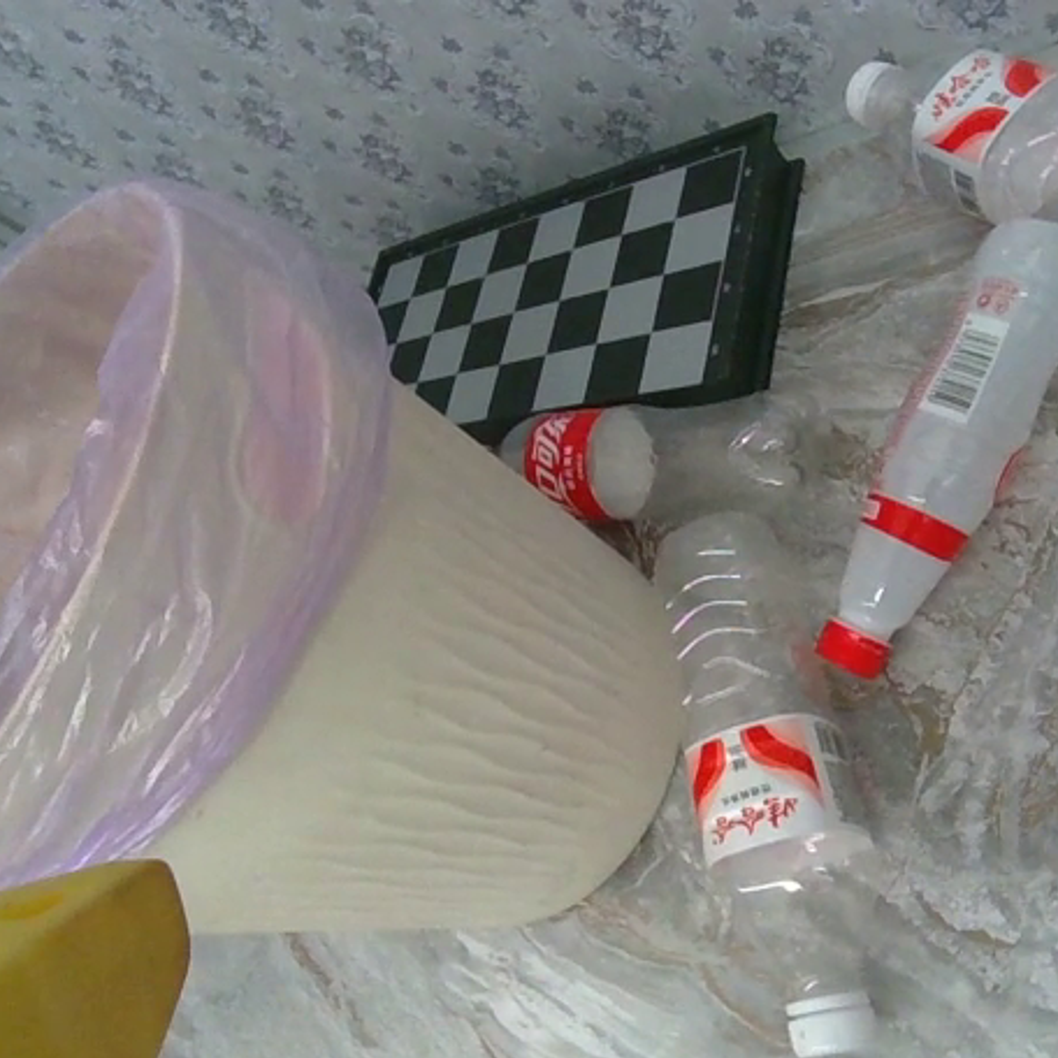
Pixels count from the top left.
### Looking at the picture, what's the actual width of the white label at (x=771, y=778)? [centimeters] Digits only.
6.2

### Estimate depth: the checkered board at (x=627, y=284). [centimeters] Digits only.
54.4

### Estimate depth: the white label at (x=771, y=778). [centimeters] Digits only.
35.2

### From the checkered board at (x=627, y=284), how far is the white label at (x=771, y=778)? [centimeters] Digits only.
32.0

